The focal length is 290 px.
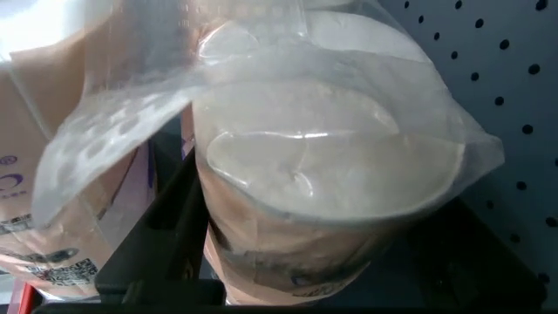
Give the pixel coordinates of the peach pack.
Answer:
(323, 174)

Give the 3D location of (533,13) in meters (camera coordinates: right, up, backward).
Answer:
(0.148, 0.083, -0.167)

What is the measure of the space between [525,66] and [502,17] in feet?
0.121

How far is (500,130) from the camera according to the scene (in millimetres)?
182

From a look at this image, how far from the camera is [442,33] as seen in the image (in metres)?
0.221

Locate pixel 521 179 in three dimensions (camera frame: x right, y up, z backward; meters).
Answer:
(0.145, -0.013, -0.170)

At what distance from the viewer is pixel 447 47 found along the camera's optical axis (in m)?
0.217

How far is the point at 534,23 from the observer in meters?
0.166

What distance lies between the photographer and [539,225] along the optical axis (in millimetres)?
163

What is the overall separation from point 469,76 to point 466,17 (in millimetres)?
43

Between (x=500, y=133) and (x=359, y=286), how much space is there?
0.479 ft

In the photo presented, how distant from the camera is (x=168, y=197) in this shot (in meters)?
0.088

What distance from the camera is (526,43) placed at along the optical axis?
16.9cm

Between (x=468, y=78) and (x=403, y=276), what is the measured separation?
0.156 m

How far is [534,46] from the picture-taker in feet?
0.544
